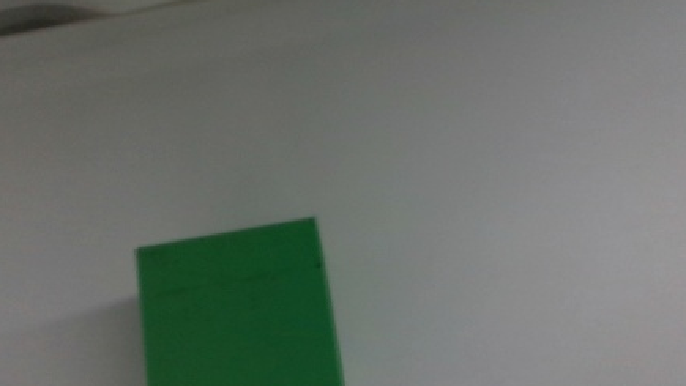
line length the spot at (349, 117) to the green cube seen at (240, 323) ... 0.093 m
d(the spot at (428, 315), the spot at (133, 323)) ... 0.101 m
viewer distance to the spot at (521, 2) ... 0.262 m
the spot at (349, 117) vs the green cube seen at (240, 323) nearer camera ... The green cube seen at (240, 323)
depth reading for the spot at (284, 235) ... 0.206 m
